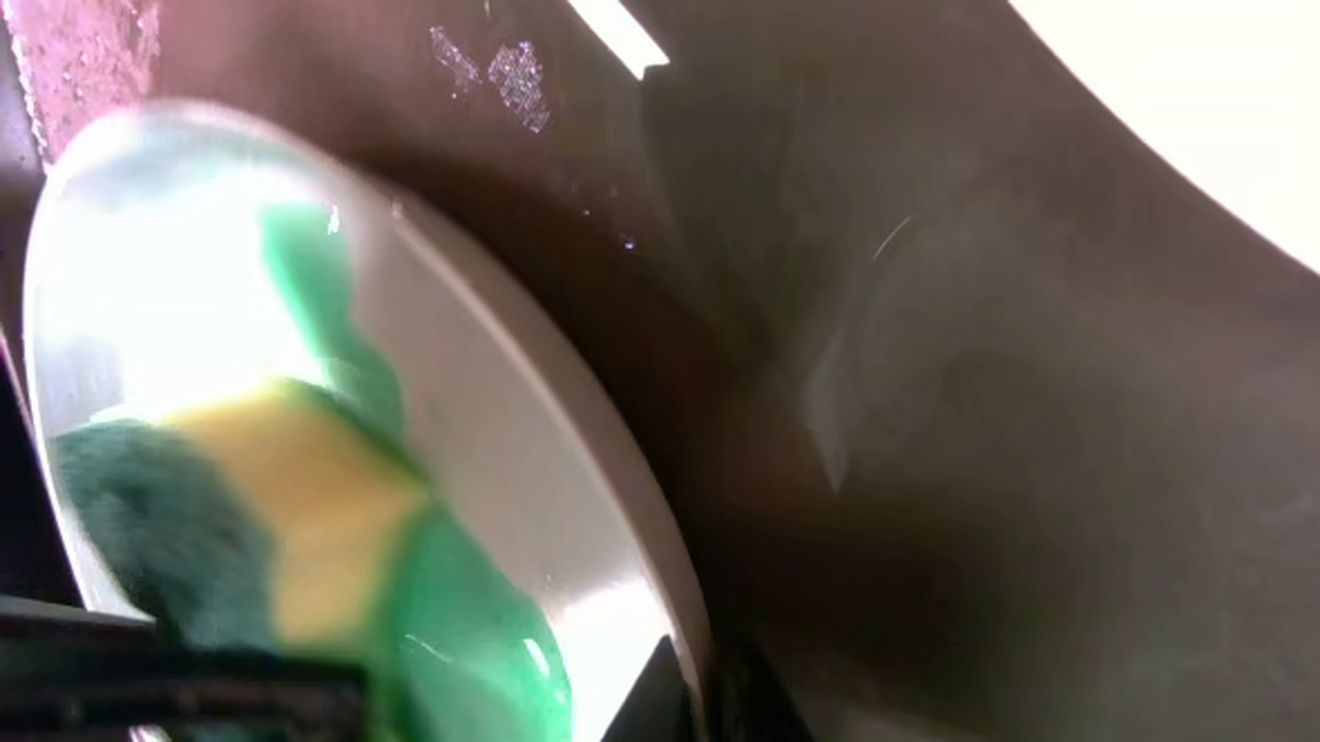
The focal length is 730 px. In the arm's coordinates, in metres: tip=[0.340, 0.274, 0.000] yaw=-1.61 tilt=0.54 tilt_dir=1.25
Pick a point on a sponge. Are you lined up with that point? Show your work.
Sponge: pixel (246, 526)
Going straight down, the gripper lands at: (738, 631)
Gap right in the picture: about -0.070 m
Gap up in the picture: about 0.010 m
Picture right, in the arm's axes = (cos(yaw), sin(yaw)) = (cos(-1.61), sin(-1.61)) = (-0.039, -0.999)
Picture up, in the arm's axes = (-sin(yaw), cos(yaw)) = (0.999, -0.039)
Move = gap right * picture right + gap up * picture up = -0.070 * (-0.039, -0.999) + 0.010 * (0.999, -0.039) = (0.013, 0.070) m
New position = tip + move = (0.340, 0.274) + (0.013, 0.070) = (0.353, 0.344) m
Length of the move = sqrt(0.013^2 + 0.070^2) = 0.071 m
Lined up (within 0.02 m)? 0.071 >= 0.02, so no
